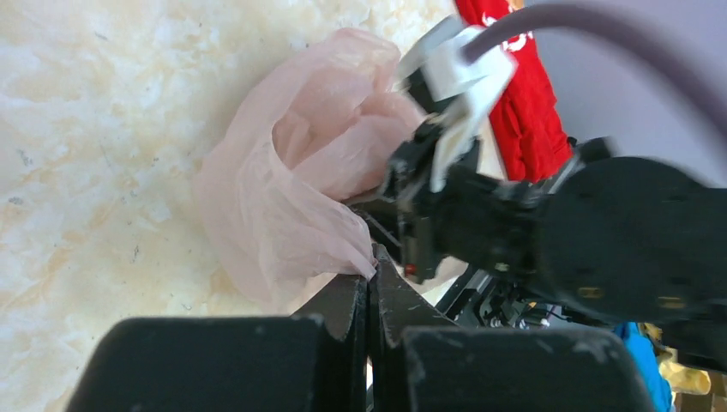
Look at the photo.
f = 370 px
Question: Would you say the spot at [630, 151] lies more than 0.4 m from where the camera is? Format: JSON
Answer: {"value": true}

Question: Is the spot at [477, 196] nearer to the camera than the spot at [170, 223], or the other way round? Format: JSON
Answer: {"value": "spot at [477, 196]"}

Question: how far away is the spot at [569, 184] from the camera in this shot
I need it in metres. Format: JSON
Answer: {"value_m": 0.132}

